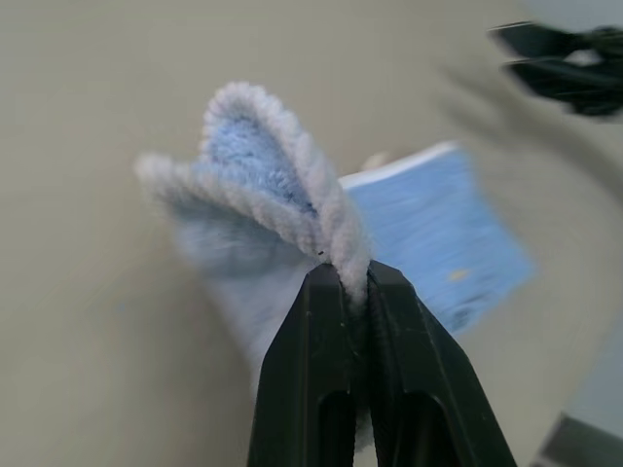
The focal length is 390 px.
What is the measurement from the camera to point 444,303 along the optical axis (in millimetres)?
225

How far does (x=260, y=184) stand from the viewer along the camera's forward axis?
101 mm

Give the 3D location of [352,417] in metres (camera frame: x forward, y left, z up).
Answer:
(0.061, -0.007, -0.029)

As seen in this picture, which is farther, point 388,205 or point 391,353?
point 388,205

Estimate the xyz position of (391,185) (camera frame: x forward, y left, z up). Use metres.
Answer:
(0.249, -0.052, 0.032)

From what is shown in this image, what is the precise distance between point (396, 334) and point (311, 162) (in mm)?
41

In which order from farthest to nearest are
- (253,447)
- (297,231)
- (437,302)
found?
(437,302), (297,231), (253,447)

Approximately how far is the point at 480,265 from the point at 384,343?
7.95 inches

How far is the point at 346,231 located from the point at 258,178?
0.106 feet

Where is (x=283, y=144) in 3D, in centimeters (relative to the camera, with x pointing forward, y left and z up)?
(9.1, 0.7, 2.2)

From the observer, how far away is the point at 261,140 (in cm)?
10.7

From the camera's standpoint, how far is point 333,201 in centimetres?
8.5

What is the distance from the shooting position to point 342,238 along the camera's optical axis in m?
0.083

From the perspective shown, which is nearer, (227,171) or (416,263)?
(227,171)

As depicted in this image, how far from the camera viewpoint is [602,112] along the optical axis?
0.946 feet

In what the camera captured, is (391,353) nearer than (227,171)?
Yes

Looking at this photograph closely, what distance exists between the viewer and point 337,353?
0.206 feet

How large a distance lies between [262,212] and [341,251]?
2.3 centimetres

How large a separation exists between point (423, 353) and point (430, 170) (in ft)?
0.733

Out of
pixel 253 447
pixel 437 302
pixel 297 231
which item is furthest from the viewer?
pixel 437 302

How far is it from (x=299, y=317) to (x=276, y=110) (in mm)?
52

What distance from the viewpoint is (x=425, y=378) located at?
6.0 centimetres

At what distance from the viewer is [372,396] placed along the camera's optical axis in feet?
0.237
